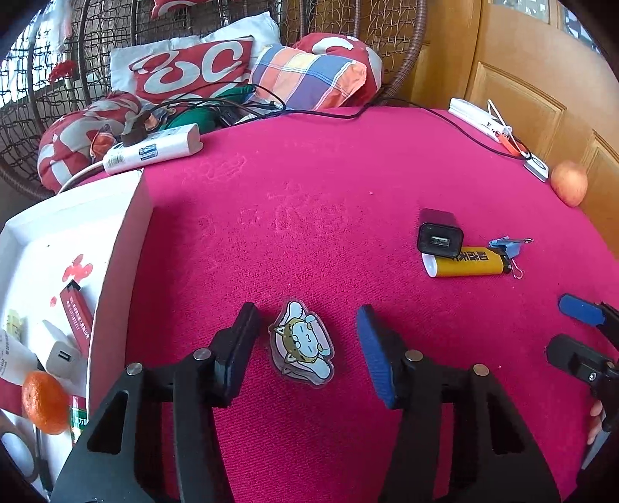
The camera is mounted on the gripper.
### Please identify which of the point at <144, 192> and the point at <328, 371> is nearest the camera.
The point at <328, 371>

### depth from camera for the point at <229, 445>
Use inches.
About 3.2 inches

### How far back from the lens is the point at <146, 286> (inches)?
About 5.1 inches

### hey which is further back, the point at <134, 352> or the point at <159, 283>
The point at <159, 283>

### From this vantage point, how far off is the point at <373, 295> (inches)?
About 5.2 inches

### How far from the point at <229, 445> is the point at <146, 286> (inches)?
About 4.3 inches

